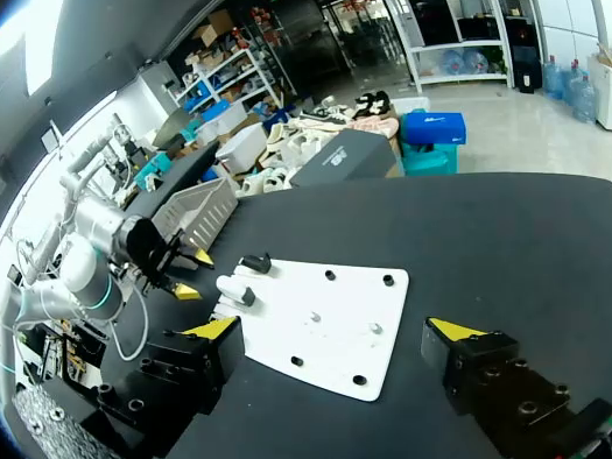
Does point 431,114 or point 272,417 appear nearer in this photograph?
point 272,417

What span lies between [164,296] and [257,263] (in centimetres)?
32.5

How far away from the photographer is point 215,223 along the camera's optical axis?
57.3cm

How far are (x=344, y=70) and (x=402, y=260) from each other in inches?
176.48

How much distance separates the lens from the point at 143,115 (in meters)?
3.639

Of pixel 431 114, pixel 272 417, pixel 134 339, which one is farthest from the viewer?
pixel 431 114

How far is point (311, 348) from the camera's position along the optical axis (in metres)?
0.266

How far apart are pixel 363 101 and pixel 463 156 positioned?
2.690 ft

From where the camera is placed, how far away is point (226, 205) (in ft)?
1.982

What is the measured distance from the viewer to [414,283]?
0.871 feet

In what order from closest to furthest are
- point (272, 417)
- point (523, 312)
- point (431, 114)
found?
1. point (523, 312)
2. point (272, 417)
3. point (431, 114)

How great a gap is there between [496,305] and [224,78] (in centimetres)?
446.3

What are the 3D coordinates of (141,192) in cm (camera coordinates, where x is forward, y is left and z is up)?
(197.5, 159.8, 34.9)

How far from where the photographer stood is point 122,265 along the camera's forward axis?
34.9cm

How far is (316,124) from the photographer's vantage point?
1129mm

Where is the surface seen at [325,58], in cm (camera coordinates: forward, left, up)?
(366.8, -26.9, 309.4)

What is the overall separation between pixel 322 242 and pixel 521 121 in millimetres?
2205

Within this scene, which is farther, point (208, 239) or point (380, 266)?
point (208, 239)

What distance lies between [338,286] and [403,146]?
3.731 ft

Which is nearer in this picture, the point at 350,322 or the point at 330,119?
the point at 350,322

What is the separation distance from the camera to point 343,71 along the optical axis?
3706mm

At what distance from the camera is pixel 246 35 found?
8.291ft

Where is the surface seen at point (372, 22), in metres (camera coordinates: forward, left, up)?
(2.732, -0.918, 3.261)
